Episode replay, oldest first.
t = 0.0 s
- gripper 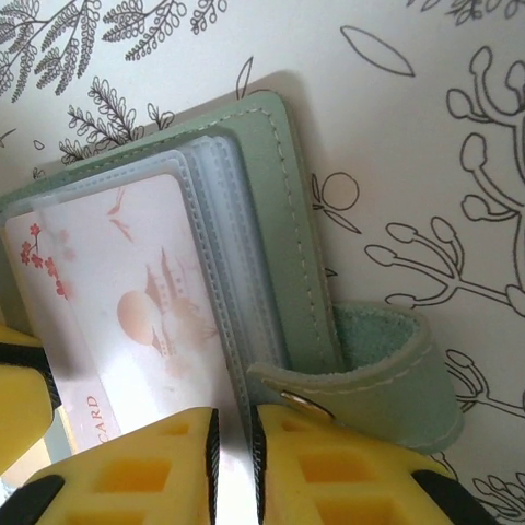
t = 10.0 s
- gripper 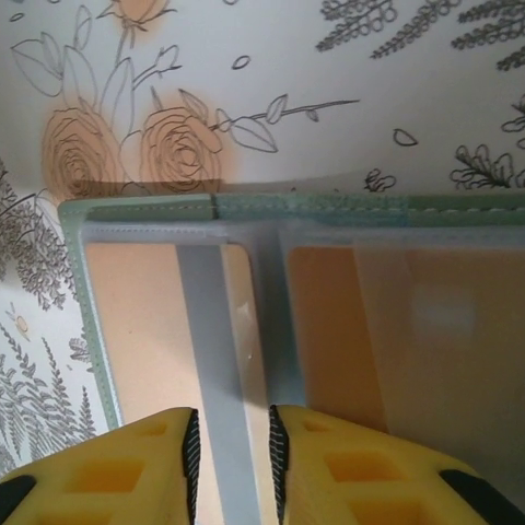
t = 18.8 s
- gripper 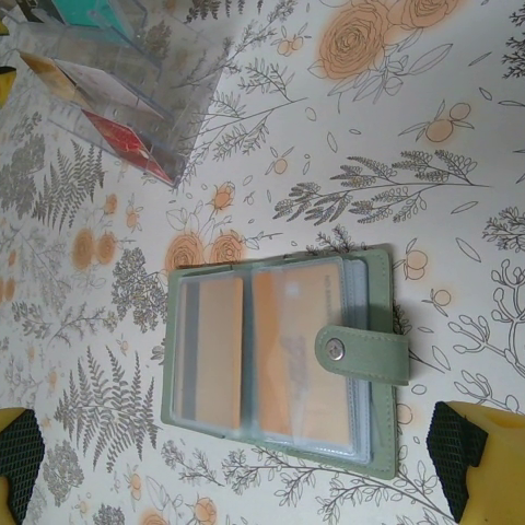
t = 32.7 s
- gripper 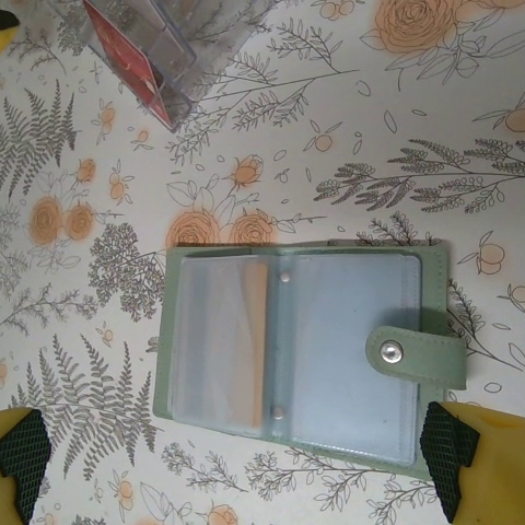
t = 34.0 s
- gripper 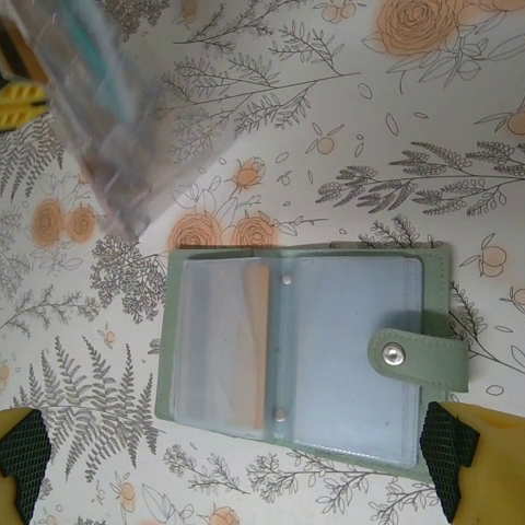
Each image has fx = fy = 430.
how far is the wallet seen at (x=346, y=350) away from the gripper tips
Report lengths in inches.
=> roughly 4.9 inches
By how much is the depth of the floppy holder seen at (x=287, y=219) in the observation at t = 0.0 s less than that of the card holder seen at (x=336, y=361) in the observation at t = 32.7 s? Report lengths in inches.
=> 5.0 inches
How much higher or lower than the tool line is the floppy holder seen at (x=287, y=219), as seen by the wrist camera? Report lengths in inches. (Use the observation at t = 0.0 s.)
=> up 1.8 inches
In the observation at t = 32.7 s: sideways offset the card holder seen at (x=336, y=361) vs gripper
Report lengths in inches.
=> right 2.0 inches
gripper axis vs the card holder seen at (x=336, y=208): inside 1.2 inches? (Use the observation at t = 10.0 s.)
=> no
